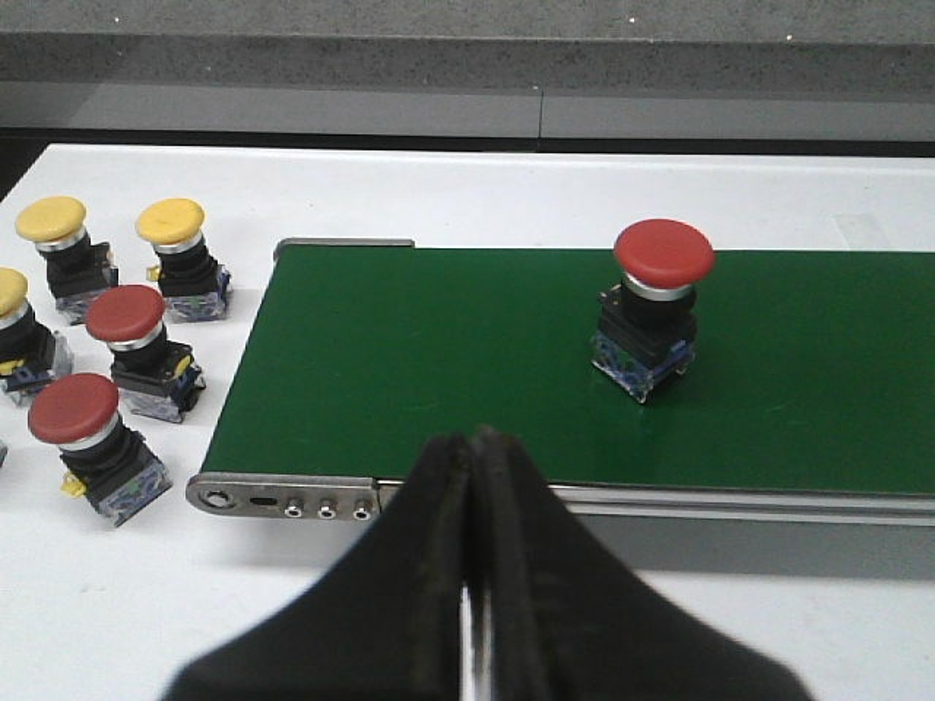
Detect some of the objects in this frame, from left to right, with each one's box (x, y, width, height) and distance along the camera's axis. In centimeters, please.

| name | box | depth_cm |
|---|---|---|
| yellow-capped bottle | [0, 267, 73, 139] | 39.5 |
| yellow-capped bottle | [16, 196, 102, 128] | 43.5 |
| yellow-capped bottle | [136, 199, 95, 122] | 43.8 |
| green metal tray | [188, 245, 747, 278] | 32.4 |

